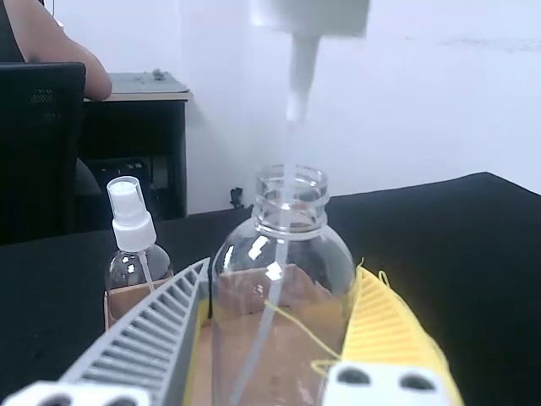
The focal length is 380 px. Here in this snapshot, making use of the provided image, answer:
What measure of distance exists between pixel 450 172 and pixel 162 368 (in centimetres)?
84.4

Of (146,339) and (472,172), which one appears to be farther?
(472,172)

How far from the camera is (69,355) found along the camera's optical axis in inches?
11.38

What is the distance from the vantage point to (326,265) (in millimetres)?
108

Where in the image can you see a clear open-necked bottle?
(283,288)

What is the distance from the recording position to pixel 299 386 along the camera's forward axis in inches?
4.32

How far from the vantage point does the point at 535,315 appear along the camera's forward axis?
14.57 inches

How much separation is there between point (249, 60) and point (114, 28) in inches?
26.07

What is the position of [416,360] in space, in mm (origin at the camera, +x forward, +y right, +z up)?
(85, 34, -36)

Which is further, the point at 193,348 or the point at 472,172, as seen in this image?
the point at 472,172

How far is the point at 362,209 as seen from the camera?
0.572 meters

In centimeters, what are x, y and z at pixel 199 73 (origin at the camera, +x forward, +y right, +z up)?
(170.6, -27.1, 55.5)

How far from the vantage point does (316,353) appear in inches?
4.20

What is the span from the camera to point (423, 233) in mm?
512

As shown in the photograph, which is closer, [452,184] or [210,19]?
[452,184]

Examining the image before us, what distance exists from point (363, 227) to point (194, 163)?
1409 millimetres

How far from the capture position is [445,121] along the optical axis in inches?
31.58

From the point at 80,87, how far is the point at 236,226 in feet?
1.134
